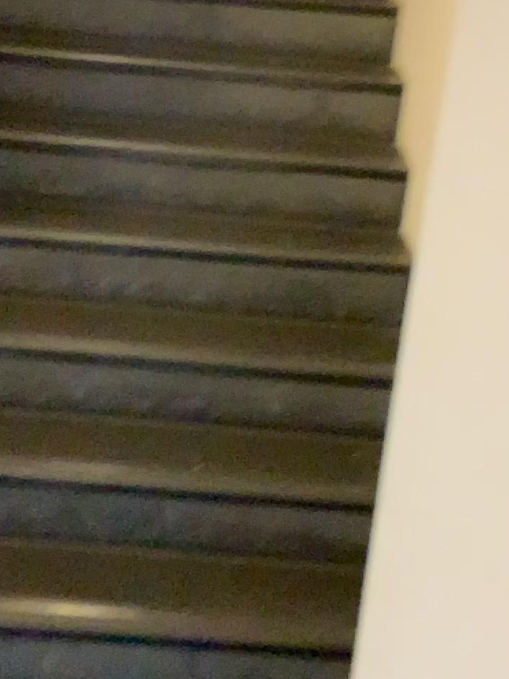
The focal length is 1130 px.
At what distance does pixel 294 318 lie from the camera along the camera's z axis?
267 cm

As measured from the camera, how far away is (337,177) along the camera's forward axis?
2891mm

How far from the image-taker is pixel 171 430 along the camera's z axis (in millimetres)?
2492

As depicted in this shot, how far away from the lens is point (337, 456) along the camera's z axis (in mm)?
2484

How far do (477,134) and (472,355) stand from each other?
17 centimetres

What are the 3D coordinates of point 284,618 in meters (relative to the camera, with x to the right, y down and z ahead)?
(0.06, 0.54, 2.21)

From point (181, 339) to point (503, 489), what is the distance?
1788mm

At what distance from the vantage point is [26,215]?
2.82m

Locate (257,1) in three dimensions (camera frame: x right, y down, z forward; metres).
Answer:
(0.01, -1.00, 3.31)

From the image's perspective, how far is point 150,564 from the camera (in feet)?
7.66

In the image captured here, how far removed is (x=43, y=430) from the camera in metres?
2.44

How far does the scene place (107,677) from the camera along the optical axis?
7.16 ft

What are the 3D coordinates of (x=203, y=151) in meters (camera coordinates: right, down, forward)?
(-0.13, -0.49, 2.95)

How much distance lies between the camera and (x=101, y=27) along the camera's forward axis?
125 inches
